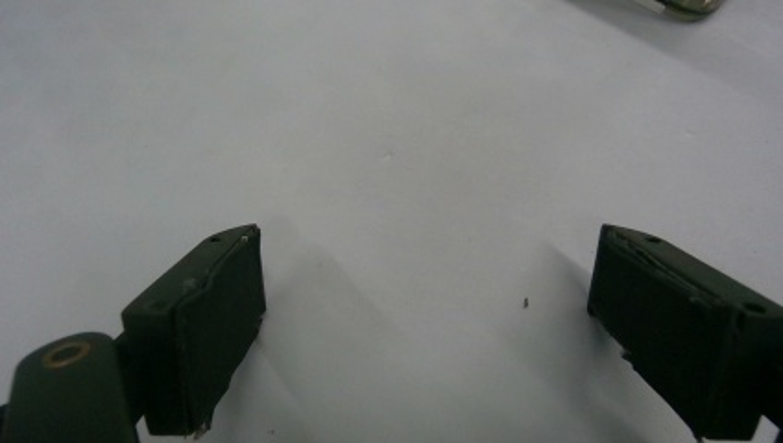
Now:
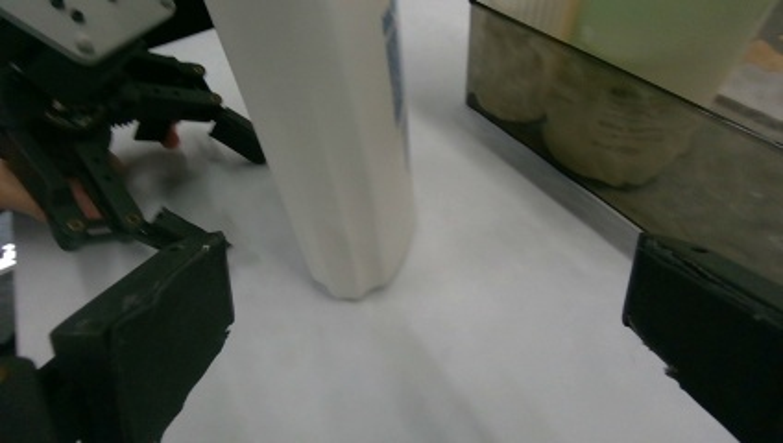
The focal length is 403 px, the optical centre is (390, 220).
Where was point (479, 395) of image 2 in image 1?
[269, 95]
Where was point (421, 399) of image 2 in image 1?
[195, 110]
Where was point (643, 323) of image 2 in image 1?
on the gripper
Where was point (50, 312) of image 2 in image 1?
out of view
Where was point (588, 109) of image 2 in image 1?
out of view
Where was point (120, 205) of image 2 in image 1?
moved
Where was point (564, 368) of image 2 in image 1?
[377, 54]
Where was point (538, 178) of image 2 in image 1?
out of view
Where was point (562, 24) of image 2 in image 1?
out of view
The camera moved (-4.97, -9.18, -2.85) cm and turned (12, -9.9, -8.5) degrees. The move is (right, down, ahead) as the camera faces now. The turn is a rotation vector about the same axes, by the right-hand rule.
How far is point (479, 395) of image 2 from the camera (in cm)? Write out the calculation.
Match in image 1: (269, 95)
Lens distortion: small
Corrected for the turn = (269, 95) rotated by (-12, 9.9, 8.5) degrees = (357, 175)
Shift in y = 175 - 395 = -220 px
Pixels from centre = 175 - 220 = -45 px
Depth = (focal length · move down - pixels from centre · move ahead) / shift = (403 · (-9.18) - (-45) · (-2.85)) / (-220) = (-3699.54 - 128.25) / (-220) = -3827.79 / (-220) = 17.4 cm
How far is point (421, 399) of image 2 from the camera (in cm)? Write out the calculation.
Match in image 1: (195, 110)
Lens distortion: small
Corrected for the turn = (195, 110) rotated by (-12, 9.9, 8.5) degrees = (291, 181)
Shift in y = 181 - 399 = -218 px
Pixels from centre = 181 - 220 = -39 px
Depth = (focal length · move down - pixels from centre · move ahead) / shift = (403 · (-9.18) - (-39) · (-2.85)) / (-218) = (-3699.54 - 111.15) / (-218) = -3810.69 / (-218) = 17.5 cm
